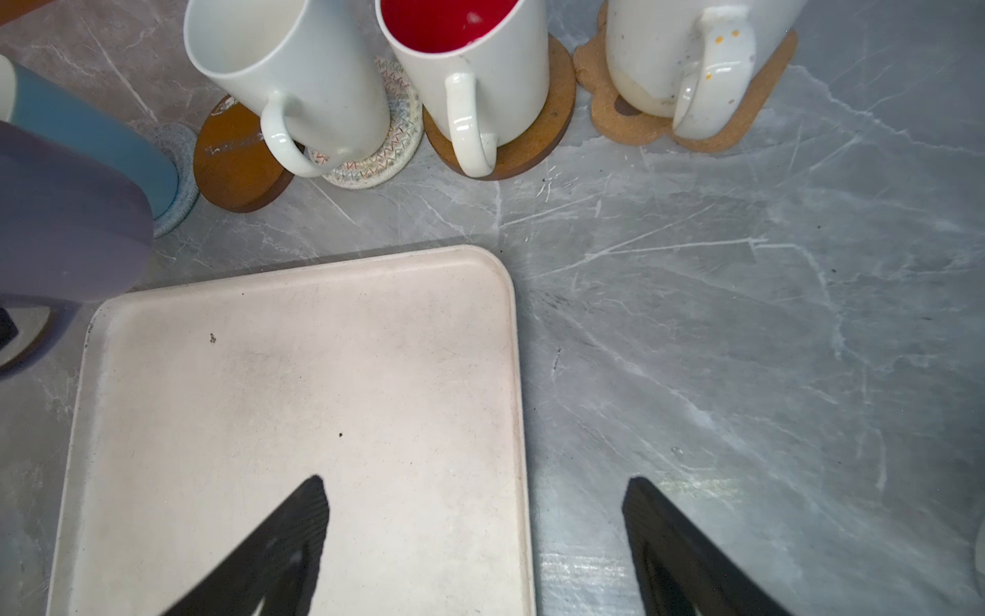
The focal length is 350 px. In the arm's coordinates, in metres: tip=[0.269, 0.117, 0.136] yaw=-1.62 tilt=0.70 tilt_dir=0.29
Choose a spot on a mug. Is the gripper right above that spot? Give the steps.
Mug: at (282, 52)
Where the gripper would land: (532, 423)
Offset right in the picture ≈ -0.102 m
Offset up in the picture ≈ 0.173 m
Picture right, in the arm's axes = (cos(yaw), sin(yaw)) = (cos(-1.62), sin(-1.62)) = (-0.049, -0.999)
Picture up, in the arm's axes = (-sin(yaw), cos(yaw)) = (0.999, -0.049)
Move = offset right · picture right + offset up · picture up = -0.102 · (-0.049, -0.999) + 0.173 · (0.999, -0.049) = (0.178, 0.093) m
Target = tip + move = (0.269, 0.117) + (0.178, 0.093) = (0.447, 0.210) m
Distance to move = √(0.178² + 0.093²) = 0.201 m
Lined up (within 0.02 m)? 0.201 ≥ 0.02, so no
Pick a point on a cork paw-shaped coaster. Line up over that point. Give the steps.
Cork paw-shaped coaster: at (631, 127)
Where the gripper would land: (532, 423)
Offset right in the picture ≈ 0.070 m
Offset up in the picture ≈ 0.172 m
Picture right, in the arm's axes = (cos(yaw), sin(yaw)) = (cos(-1.62), sin(-1.62)) = (-0.049, -0.999)
Picture up, in the arm's axes = (-sin(yaw), cos(yaw)) = (0.999, -0.049)
Move = offset right · picture right + offset up · picture up = 0.070 · (-0.049, -0.999) + 0.172 · (0.999, -0.049) = (0.168, -0.078) m
Target = tip + move = (0.269, 0.117) + (0.168, -0.078) = (0.437, 0.039) m
Distance to move = √(0.168² + (-0.078)²) = 0.185 m
Lined up to begin with (within 0.02 m)? 0.185 ≥ 0.02, so no
